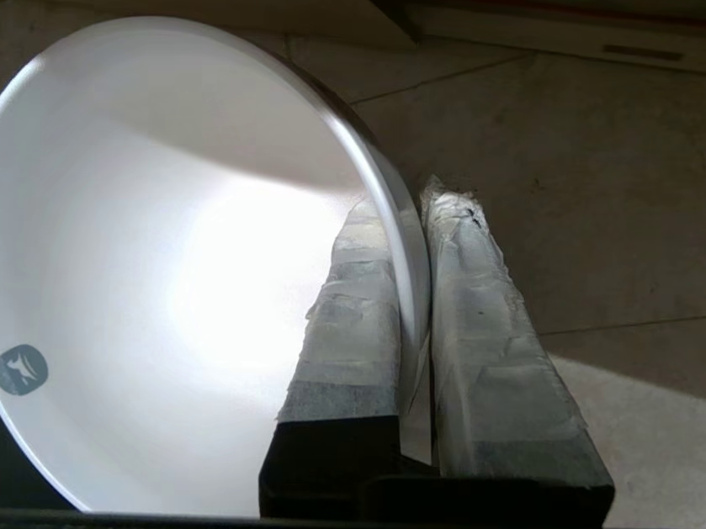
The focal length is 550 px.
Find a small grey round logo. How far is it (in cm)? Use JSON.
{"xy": [21, 370], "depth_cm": 13.8}
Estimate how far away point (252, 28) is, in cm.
73.9
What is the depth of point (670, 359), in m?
0.621
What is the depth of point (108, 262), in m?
0.153
